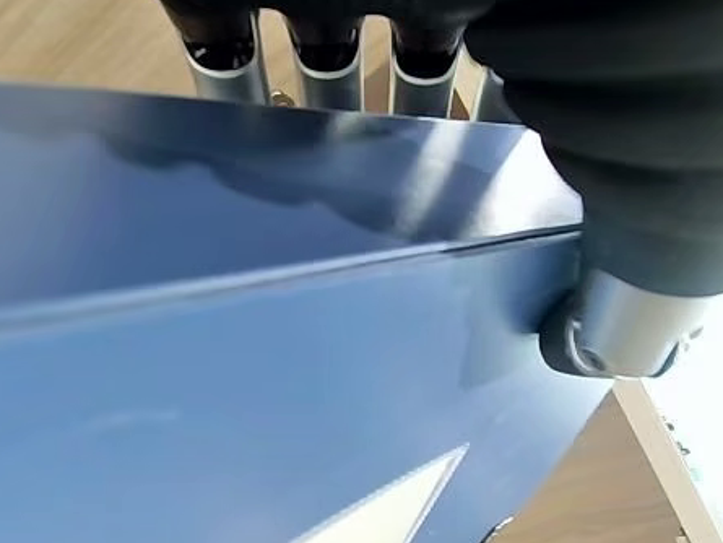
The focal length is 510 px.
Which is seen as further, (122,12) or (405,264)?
(122,12)

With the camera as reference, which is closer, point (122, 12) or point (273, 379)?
point (273, 379)

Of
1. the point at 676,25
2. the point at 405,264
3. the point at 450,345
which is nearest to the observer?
the point at 676,25

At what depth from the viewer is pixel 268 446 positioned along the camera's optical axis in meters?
0.077

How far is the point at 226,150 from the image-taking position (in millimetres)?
75

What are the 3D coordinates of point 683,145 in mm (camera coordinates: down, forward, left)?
(-15, 61, -39)

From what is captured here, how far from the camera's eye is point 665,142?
6.2 cm

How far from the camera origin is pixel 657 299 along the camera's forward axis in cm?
8.7

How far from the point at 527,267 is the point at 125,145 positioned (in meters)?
0.067

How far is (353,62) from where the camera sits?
0.135 meters

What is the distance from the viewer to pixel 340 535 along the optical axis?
11.8cm

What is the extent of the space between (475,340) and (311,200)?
0.147 ft

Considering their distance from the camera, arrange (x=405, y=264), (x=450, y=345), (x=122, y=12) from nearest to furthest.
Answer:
(x=405, y=264), (x=450, y=345), (x=122, y=12)

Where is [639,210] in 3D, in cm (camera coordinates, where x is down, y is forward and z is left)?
(-0.9, 7.4, -4.1)

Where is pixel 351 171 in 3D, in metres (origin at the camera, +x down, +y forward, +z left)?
(-0.016, 0.085, 0.002)

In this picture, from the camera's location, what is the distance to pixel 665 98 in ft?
0.193

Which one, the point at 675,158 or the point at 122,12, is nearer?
the point at 675,158

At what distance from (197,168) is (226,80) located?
6.4cm

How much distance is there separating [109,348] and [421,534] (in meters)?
0.138

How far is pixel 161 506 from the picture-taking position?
70mm

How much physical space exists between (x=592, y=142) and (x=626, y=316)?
4.0cm

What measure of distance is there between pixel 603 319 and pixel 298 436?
61mm

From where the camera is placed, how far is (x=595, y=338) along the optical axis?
10.1 centimetres
